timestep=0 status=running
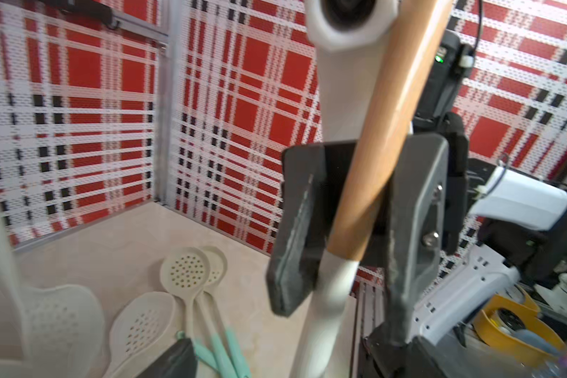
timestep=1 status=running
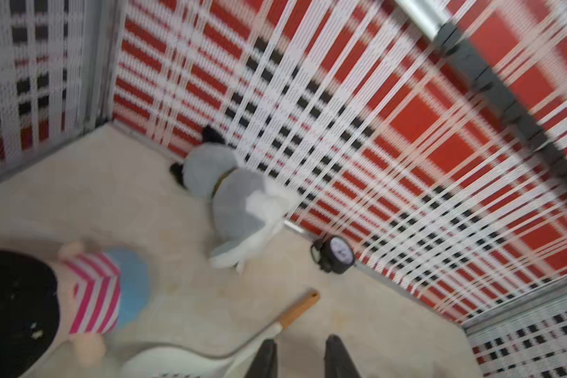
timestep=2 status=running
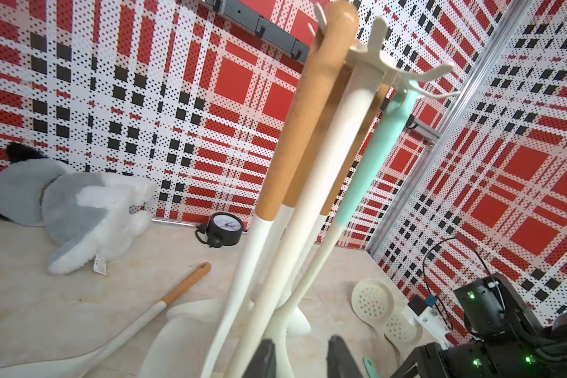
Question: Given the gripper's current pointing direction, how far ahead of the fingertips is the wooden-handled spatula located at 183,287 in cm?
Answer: 27.1 cm.

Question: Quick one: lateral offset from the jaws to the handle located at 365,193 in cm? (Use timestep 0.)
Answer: Right: 2.5 cm.

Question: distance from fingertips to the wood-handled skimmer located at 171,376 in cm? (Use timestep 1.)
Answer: 28.8 cm.

